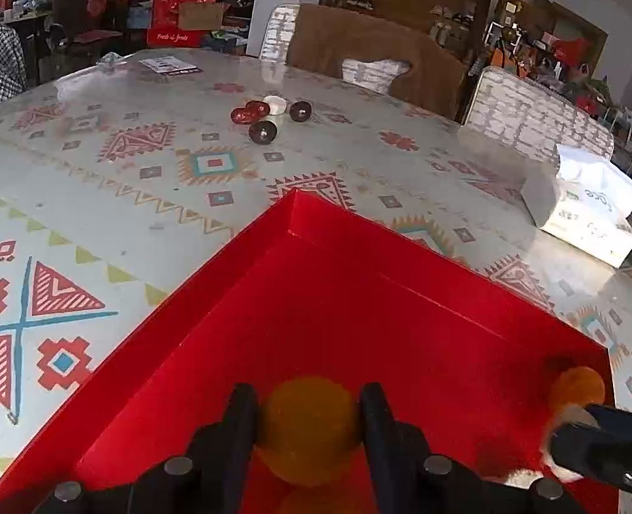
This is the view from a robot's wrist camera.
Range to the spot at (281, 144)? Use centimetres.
roughly 36.1 cm
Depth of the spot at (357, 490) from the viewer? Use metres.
roughly 0.132 m
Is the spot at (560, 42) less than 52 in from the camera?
no
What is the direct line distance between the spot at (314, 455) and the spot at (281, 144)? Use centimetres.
roughly 31.5 cm
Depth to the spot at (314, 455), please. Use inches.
roughly 3.8 in
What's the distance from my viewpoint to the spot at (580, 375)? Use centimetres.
roughly 16.5 cm
